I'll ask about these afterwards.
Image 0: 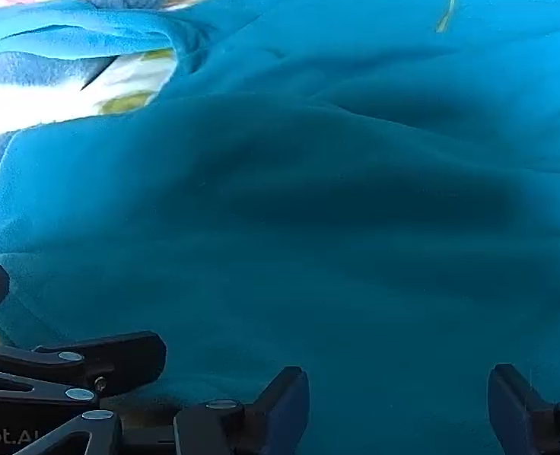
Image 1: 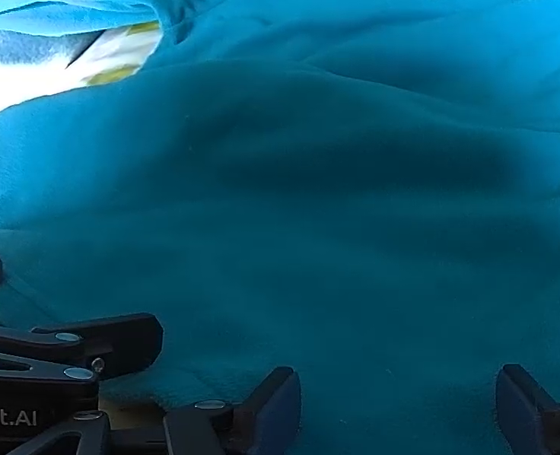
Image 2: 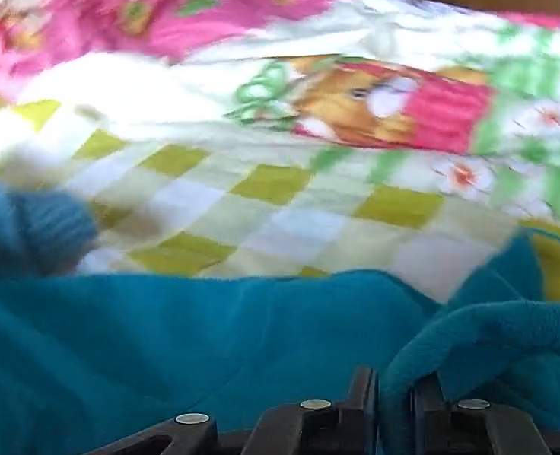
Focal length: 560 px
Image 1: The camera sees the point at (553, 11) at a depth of 0.324 m.
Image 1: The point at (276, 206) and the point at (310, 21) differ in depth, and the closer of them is the point at (276, 206).
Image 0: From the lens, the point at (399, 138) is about 0.293 m away.
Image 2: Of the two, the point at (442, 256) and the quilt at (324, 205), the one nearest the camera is the point at (442, 256).
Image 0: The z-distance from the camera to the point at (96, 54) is 0.510 m.
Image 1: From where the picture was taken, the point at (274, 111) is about 0.300 m away.
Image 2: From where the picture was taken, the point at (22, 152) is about 0.556 m away.
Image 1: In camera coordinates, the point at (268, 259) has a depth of 0.258 m.
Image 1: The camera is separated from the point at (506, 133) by 0.256 m.
